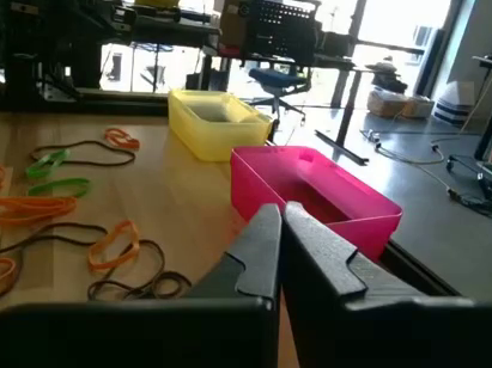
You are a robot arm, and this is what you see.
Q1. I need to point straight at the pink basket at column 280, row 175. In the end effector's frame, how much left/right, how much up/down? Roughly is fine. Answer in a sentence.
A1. Move 3 centimetres to the right and 16 centimetres down.

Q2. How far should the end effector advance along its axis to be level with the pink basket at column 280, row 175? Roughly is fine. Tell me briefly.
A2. Looks like 39 centimetres.

